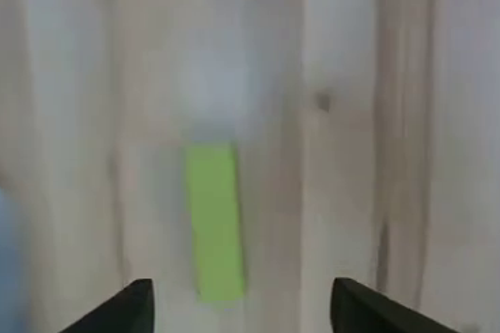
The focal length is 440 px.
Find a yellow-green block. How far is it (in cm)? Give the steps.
Position in the image: (213, 222)
Endpoints: (208, 144), (220, 301)
Span in pixels = √((220 − 208)² + (301 − 144)²) = 157 px
True span ≈ 8.0 cm
Depth = focal length × true span / span in pixels = 440 × 8.0 / 157 = 22.4 cm
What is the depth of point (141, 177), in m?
0.231
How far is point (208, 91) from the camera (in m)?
0.216
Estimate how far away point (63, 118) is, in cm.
23.1
